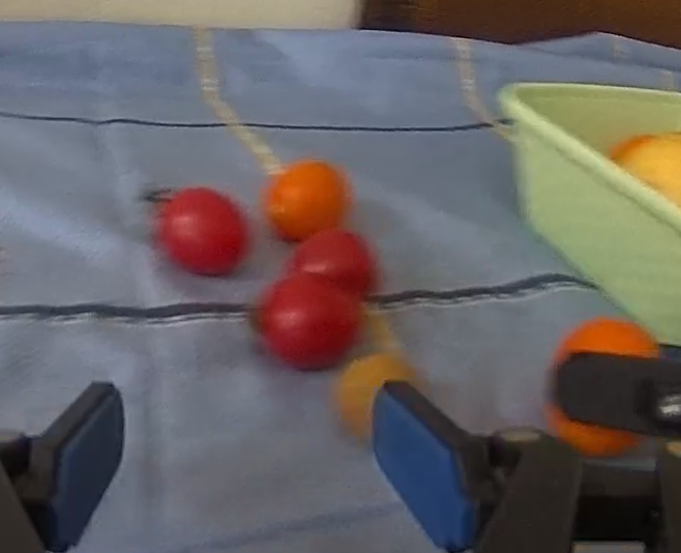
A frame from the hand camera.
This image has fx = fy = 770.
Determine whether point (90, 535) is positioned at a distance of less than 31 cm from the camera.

yep

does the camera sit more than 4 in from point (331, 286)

yep

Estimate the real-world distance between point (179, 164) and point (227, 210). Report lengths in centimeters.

about 8.9 cm

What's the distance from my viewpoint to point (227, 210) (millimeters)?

about 253 mm

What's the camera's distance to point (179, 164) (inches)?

about 13.0 in

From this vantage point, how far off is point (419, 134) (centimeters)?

about 41.9 cm

